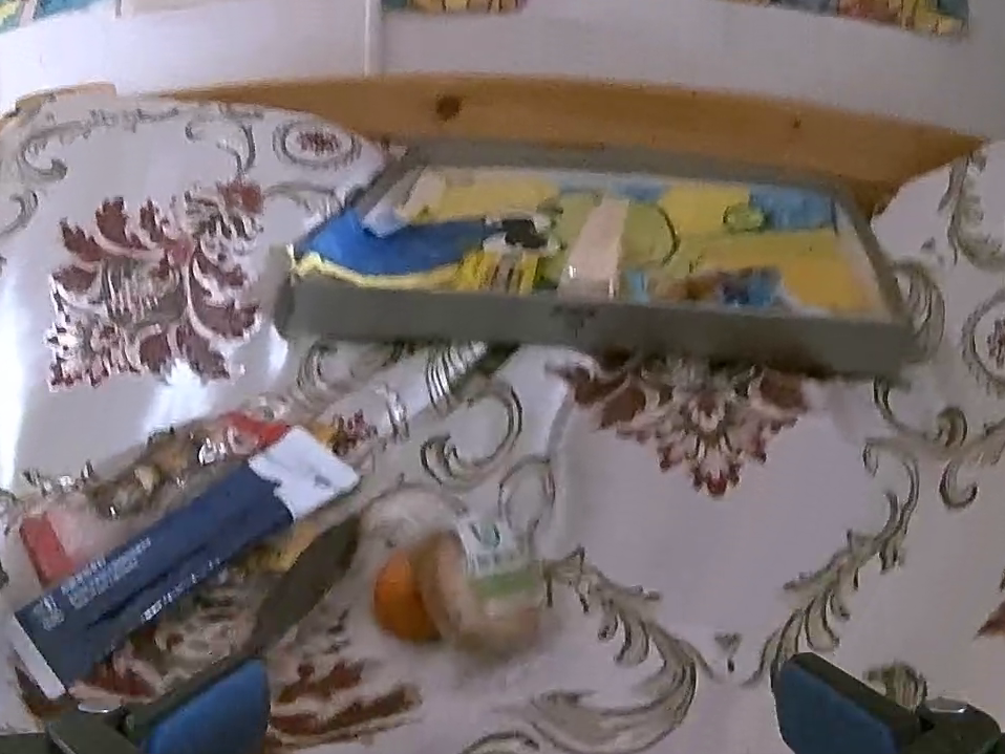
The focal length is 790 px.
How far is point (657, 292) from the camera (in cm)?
44.0
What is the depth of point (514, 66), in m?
0.628
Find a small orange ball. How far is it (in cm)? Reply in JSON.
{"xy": [400, 611], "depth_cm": 30.9}
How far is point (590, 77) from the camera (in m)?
0.621
